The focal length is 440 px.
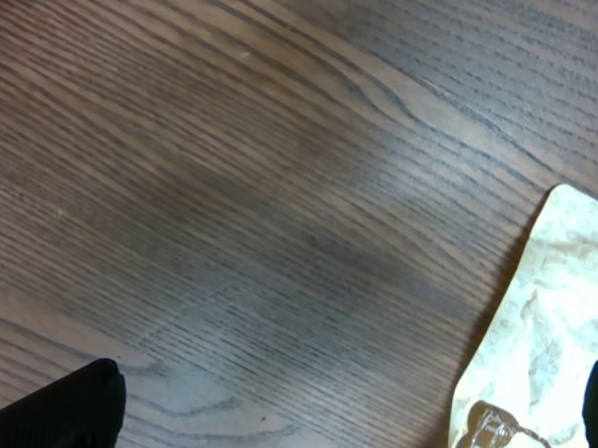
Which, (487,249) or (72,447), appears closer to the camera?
(72,447)

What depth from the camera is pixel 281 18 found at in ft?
0.573

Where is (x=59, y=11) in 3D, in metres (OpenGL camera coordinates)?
(-0.094, 0.084, -0.183)

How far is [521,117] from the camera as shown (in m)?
0.172

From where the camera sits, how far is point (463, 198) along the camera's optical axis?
18.0cm

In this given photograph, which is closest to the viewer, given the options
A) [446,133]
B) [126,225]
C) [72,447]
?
[72,447]

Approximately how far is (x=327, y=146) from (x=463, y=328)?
102 mm

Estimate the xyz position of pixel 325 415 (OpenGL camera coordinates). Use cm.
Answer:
(1.3, -9.1, -20.5)

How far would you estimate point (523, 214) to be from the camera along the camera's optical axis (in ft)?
0.586

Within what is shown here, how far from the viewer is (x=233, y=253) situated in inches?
7.66

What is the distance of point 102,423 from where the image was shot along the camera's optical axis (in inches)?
3.62

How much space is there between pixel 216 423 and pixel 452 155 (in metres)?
0.165

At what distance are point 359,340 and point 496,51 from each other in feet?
0.449

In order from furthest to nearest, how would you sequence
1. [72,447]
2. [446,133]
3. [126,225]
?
[126,225], [446,133], [72,447]

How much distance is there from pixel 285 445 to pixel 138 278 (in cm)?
10.6

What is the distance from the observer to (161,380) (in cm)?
20.9

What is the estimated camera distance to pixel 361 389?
201mm

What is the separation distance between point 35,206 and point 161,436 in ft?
0.395

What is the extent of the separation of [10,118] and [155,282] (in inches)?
3.52

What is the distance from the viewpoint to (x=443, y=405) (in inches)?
7.81

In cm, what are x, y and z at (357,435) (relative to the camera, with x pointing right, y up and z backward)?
(2.9, -10.2, -20.5)

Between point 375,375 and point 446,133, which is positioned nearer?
point 446,133

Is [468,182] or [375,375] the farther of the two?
[375,375]
